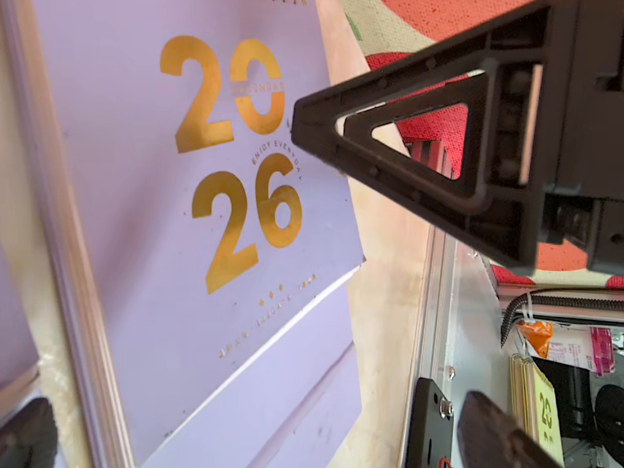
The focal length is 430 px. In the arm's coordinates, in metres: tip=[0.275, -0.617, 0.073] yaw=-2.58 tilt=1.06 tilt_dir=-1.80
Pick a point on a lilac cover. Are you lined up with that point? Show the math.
Lilac cover: pixel (188, 334)
Where the gripper would land, going straight down: (133, 382)
Offset right in the image ~ 0.020 m
Offset up in the image ~ 0.009 m
Image right, in the arm's axes = (cos(yaw), sin(yaw)) = (cos(-2.58), sin(-2.58)) = (-0.846, -0.533)
Image up, in the arm's axes = (-sin(yaw), cos(yaw)) = (0.533, -0.846)
Move = offset right * image right + offset up * image up = 0.020 * (-0.846, -0.533) + 0.009 * (0.533, -0.846) = (-0.012, -0.018) m
New position = tip + move = (0.275, -0.617) + (-0.012, -0.018) = (0.263, -0.635) m
Distance to move = sqrt((-0.012)**2 + (-0.018)**2) = 0.022 m
Lined up (within 0.02 m)? 0.022 >= 0.02, so no
